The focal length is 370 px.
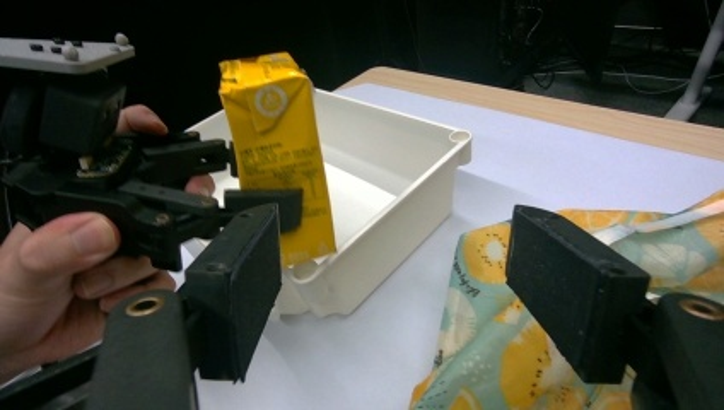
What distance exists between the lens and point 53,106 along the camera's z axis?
0.156m

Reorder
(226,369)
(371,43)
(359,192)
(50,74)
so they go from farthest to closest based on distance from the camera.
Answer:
(371,43), (359,192), (50,74), (226,369)

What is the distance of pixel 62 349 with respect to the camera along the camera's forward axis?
0.203 m

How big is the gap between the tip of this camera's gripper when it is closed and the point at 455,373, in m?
0.097

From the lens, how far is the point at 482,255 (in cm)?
24.6

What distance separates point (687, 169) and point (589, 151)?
8.1 cm

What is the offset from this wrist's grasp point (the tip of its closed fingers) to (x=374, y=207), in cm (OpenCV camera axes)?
(0.5, -0.4, 27.0)

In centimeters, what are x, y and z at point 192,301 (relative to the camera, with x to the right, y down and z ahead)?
(-3.0, 1.7, 6.7)

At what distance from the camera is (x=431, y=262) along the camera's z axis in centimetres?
31.9

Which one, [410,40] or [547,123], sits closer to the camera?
[547,123]

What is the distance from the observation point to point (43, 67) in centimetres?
14.5

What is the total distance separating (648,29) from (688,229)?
212.1 cm

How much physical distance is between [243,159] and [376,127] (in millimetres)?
230

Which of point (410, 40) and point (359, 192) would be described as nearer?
point (359, 192)

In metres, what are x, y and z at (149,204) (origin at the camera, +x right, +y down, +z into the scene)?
(-0.096, 0.000, 0.168)

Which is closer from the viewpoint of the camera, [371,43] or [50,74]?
[50,74]

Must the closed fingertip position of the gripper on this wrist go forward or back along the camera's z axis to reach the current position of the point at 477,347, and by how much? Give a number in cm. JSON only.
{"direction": "forward", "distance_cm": 5.9}

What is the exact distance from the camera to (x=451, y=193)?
333 millimetres

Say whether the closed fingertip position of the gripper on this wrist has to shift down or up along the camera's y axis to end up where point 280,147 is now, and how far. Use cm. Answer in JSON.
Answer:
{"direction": "up", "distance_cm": 3.4}

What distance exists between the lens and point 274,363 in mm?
279

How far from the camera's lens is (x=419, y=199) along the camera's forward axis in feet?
0.954

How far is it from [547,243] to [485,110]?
0.438 m

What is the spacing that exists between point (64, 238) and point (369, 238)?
0.554 ft

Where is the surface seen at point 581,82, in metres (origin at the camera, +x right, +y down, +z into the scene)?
(1.002, -0.555, 1.679)

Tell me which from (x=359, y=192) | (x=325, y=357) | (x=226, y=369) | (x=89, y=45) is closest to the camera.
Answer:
(x=226, y=369)

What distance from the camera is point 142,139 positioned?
22.5 centimetres

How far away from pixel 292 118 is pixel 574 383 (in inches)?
7.10
